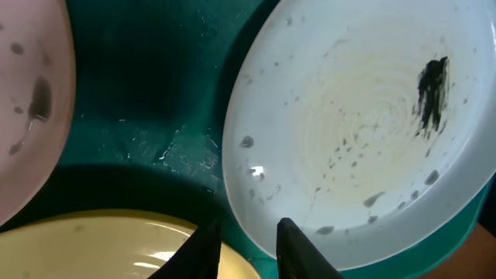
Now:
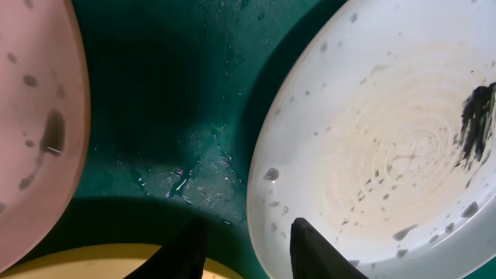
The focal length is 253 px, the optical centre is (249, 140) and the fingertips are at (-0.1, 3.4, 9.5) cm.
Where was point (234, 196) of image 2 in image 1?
[214, 163]
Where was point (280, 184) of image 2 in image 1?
[256, 151]
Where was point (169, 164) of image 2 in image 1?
[151, 132]
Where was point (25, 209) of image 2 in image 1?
[16, 173]
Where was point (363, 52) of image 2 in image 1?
[324, 27]
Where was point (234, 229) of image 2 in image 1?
[215, 196]
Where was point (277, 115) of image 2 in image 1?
[249, 85]
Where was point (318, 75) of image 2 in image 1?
[285, 48]
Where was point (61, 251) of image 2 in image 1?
[48, 215]
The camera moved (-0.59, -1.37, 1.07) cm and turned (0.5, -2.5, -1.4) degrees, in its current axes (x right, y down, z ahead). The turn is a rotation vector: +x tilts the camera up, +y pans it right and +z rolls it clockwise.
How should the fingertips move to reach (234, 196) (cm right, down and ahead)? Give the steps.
In image 1: (214, 163)
Lens distortion: small
Corrected for the turn = (214, 163) rotated by (-0.5, 2.5, 1.4) degrees = (225, 164)
Disparity in y = 164 − 196 = -32 px
Pixels from centre = 164 − 140 = 24 px
Depth = (focal length × move down − pixels from centre × move ahead) ÷ disparity = (253 × (-1.37) − 24 × 1.07) ÷ (-32) = (-346.61 − 25.68) ÷ (-32) = -372.29 ÷ (-32) = 11.6 cm
Right of the camera = (x − centre x) × depth ÷ focal length = (234 − 249) × 11.6 ÷ 253 = -0.7 cm
Down from the camera = (y − centre y) × depth ÷ focal length = (196 − 140) × 11.6 ÷ 253 = 2.6 cm
From the fingertips = (right, down, depth) − fingertips = (-0.7, 2.6, 11.6) − (-0.1, 3.4, 9.5) = (-0.6, -0.8, 2.1) cm
If I closed now, would that point be between the fingertips? no
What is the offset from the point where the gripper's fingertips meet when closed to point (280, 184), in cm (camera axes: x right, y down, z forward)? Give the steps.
In image 1: (256, 151)
Lens distortion: small
Corrected for the turn = (256, 151) rotated by (-0.5, 2.5, 1.4) degrees = (267, 154)
Disparity in y = 154 − 184 = -30 px
Pixels from centre = 154 − 140 = 14 px
Depth = (focal length × move down − pixels from centre × move ahead) ÷ disparity = (253 × (-1.37) − 14 × 1.07) ÷ (-30) = (-346.61 − 14.98) ÷ (-30) = -361.59 ÷ (-30) = 12.1 cm
Right of the camera = (x − centre x) × depth ÷ focal length = (280 − 249) × 12.1 ÷ 253 = 1.5 cm
Down from the camera = (y − centre y) × depth ÷ focal length = (184 − 140) × 12.1 ÷ 253 = 2.1 cm
From the fingertips = (right, down, depth) − fingertips = (1.5, 2.1, 12.1) − (-0.1, 3.4, 9.5) = (1.6, -1.3, 2.6) cm
If I closed now, would that point be between the fingertips? no
